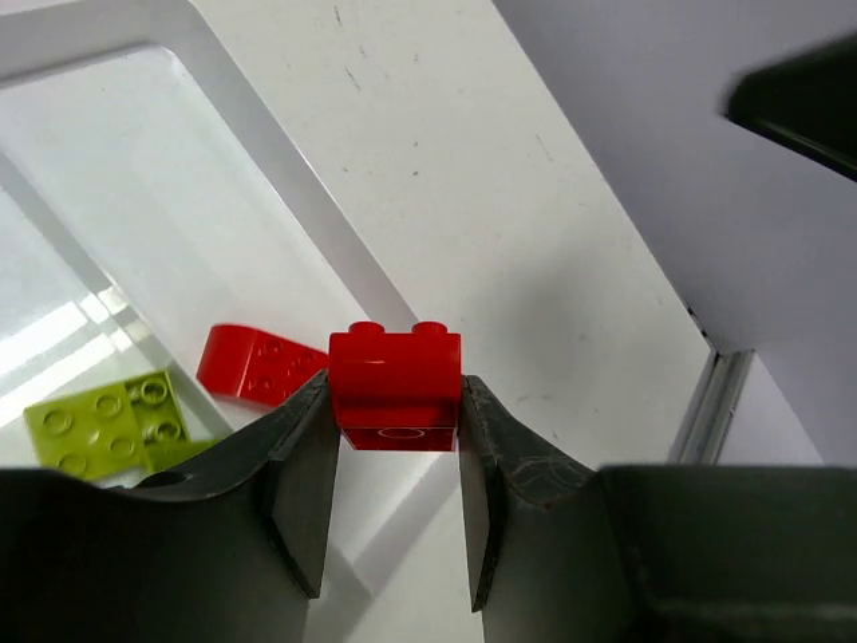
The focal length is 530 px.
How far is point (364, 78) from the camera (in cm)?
32.7
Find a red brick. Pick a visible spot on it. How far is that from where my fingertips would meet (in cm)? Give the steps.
Where the fingertips would meet: at (399, 386), depth ≈ 14.9 cm
Red brick: at (394, 383), depth ≈ 12.2 cm
Ahead = object depth − fingertip depth = 12.2 − 14.9 = -2.7 cm
Right of the fingertips ≈ 0.0 cm
Down from the fingertips ≈ -0.4 cm
Distance = √(ahead² + right² + down²) = √((-2.7)² + 0.0² + (-0.4)²) = 2.7 cm
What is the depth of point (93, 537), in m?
0.042
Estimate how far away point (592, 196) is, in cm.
44.9
